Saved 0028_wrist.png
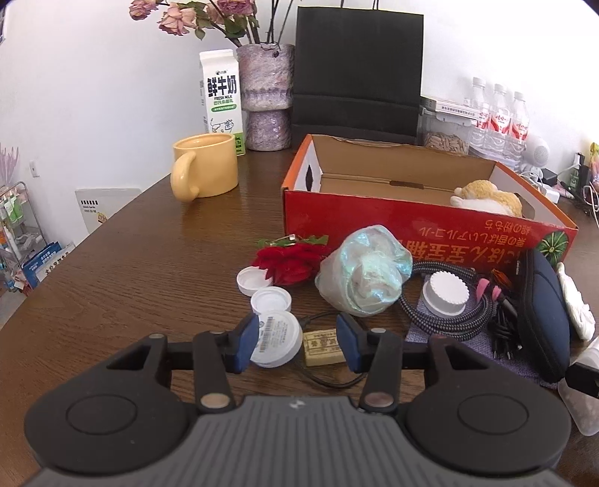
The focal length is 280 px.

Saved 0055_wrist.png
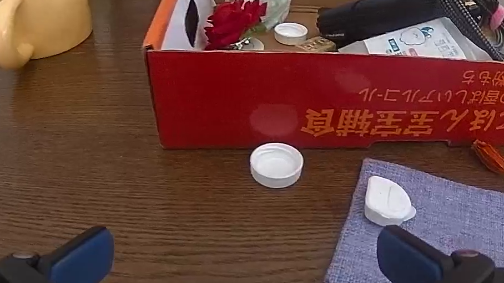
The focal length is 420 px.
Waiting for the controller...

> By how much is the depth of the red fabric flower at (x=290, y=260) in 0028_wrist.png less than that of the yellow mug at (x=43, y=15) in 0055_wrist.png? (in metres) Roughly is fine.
0.13
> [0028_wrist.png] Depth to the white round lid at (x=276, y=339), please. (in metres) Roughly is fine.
0.17
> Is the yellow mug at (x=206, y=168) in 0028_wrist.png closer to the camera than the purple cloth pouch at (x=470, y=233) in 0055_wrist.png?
No
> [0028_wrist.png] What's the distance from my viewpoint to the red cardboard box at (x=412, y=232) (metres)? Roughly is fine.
0.23
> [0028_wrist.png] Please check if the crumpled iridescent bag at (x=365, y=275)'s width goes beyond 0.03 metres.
Yes
